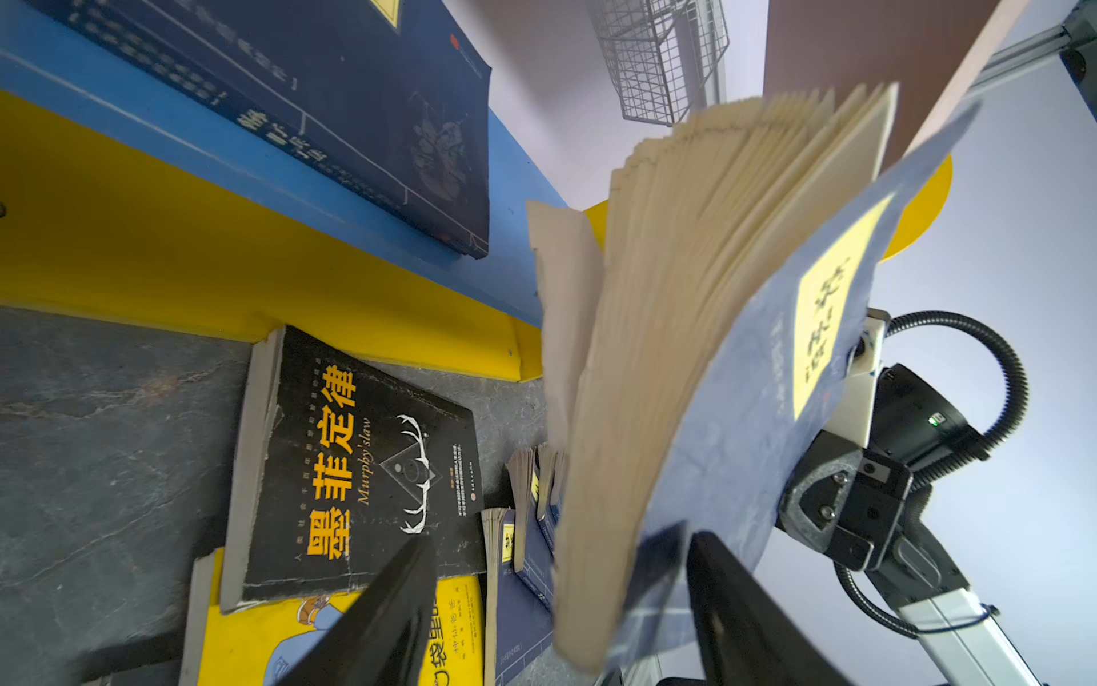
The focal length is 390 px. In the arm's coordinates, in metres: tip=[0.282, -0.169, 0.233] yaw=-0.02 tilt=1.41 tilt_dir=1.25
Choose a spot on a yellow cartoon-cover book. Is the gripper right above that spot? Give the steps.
Yellow cartoon-cover book: at (241, 649)
Going straight down, the gripper lands at: (552, 561)
Offset right in the picture ≈ 0.039 m (measured in the arm's xy plane; from this camera angle, the point appears left of the landing spot)
Offset up in the picture ≈ 0.001 m
Picture right, in the arm's axes = (cos(yaw), sin(yaw)) = (cos(-0.02), sin(-0.02)) = (1.000, -0.020)
Picture up, in the arm's axes = (-sin(yaw), cos(yaw)) = (0.020, 1.000)
Move = offset right * picture right + offset up * picture up = 0.039 * (1.000, -0.020) + 0.001 * (0.020, 1.000) = (0.039, 0.000) m
New position = tip + move = (0.282, -0.169) + (0.039, 0.000) = (0.321, -0.169) m
Length of the move = sqrt(0.039^2 + 0.000^2) = 0.039 m
Lined up (within 0.02 m)? 0.039 >= 0.02, so no
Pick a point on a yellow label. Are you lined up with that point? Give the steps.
Yellow label: at (824, 284)
Going straight down, the gripper lands at: (552, 561)
Offset right in the picture ≈ -0.015 m (measured in the arm's xy plane; from this camera angle, the point appears right of the landing spot)
Offset up in the picture ≈ 0.038 m
Picture right, in the arm's axes = (cos(yaw), sin(yaw)) = (cos(-0.02), sin(-0.02)) = (1.000, -0.020)
Picture up, in the arm's axes = (-sin(yaw), cos(yaw)) = (0.020, 1.000)
Move = offset right * picture right + offset up * picture up = -0.015 * (1.000, -0.020) + 0.038 * (0.020, 1.000) = (-0.014, 0.038) m
New position = tip + move = (0.282, -0.169) + (-0.014, 0.038) = (0.268, -0.131) m
Length of the move = sqrt((-0.014)^2 + 0.038^2) = 0.040 m
Lined up (within 0.02 m)? 0.040 >= 0.02, so no
